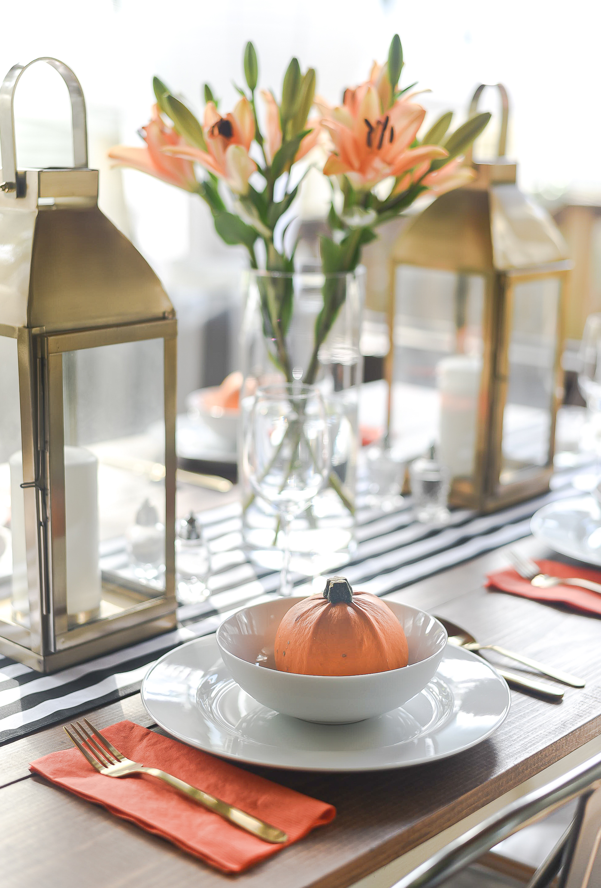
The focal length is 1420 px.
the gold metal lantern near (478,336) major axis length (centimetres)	46
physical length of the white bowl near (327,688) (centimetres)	14
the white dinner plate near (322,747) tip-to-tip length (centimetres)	25
